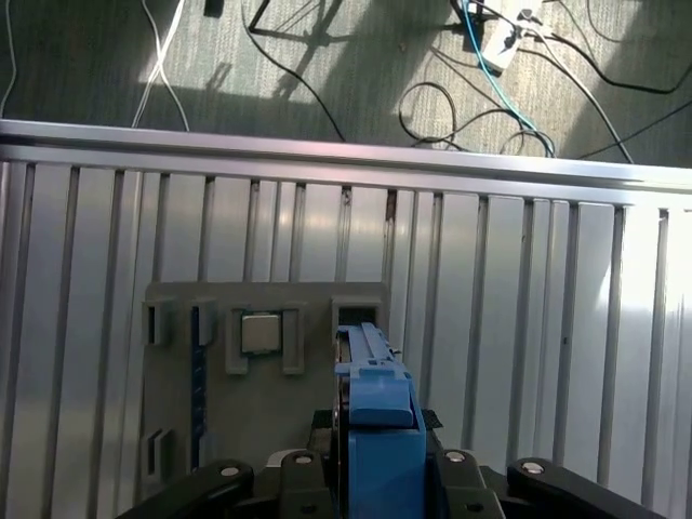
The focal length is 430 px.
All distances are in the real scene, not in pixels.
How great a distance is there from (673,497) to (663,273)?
0.639ft

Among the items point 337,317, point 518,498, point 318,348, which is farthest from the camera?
point 318,348

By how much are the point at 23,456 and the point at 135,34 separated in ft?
4.087

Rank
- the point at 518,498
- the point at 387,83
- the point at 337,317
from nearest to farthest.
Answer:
1. the point at 518,498
2. the point at 337,317
3. the point at 387,83

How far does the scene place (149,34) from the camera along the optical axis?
1.232m

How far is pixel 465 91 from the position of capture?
1229 mm

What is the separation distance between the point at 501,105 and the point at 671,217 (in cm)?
96.7

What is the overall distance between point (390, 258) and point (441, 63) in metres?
1.053

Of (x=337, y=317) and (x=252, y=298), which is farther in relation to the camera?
(x=252, y=298)

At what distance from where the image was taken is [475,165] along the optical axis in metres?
0.373

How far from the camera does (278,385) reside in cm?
36.0

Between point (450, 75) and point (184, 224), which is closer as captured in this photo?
point (184, 224)

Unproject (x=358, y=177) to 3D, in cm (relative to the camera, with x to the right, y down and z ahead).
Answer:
(1.3, -7.6, 37.5)

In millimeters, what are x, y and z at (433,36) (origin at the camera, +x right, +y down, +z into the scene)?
(258, -657, 1227)

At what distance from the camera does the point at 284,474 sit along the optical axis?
103mm

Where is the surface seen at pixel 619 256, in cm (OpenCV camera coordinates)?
(24.3, -0.7, 37.4)

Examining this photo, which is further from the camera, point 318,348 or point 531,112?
point 531,112

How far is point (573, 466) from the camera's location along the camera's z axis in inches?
14.52

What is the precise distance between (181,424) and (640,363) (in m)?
0.399

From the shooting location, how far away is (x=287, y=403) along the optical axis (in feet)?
1.178

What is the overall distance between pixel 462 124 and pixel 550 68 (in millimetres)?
309

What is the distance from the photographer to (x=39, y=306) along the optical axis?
0.372m

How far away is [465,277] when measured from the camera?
37.3cm
